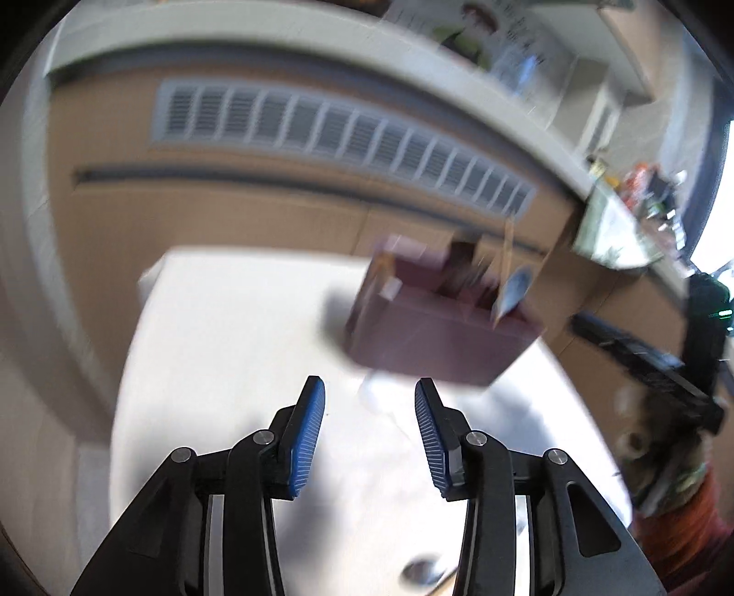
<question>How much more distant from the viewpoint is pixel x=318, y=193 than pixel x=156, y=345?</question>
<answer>About 5.2 in</answer>
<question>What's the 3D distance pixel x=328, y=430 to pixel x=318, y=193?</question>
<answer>About 11.2 in</answer>
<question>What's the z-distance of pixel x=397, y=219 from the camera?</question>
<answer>About 15.8 in</answer>
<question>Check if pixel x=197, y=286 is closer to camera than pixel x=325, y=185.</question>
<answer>Yes</answer>
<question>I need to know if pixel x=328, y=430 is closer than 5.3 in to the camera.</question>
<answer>No</answer>
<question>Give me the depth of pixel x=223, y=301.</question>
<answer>About 11.2 in</answer>
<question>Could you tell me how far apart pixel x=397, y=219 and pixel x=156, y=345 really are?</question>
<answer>About 13.9 in</answer>
